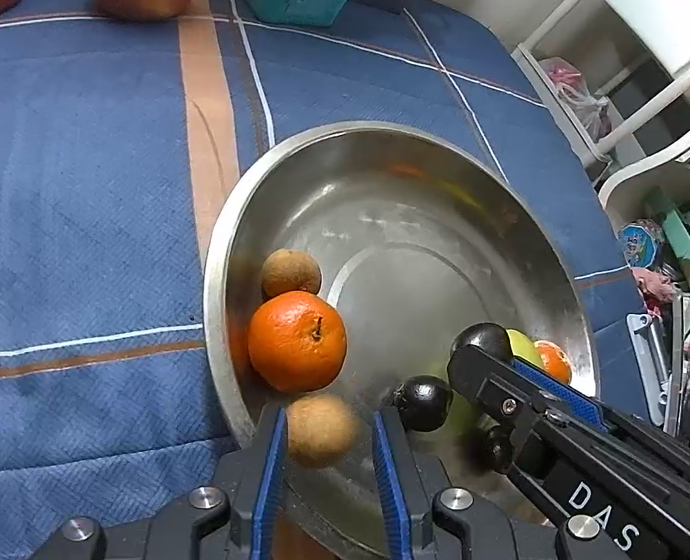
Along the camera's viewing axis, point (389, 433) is 0.10 m out.
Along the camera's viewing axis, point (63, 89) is 0.17 m out.
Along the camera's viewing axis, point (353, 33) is 0.32 m out.
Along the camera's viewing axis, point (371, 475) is 0.17 m out.
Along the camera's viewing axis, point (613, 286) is 0.35 m out.
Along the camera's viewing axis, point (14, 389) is 0.12 m out.
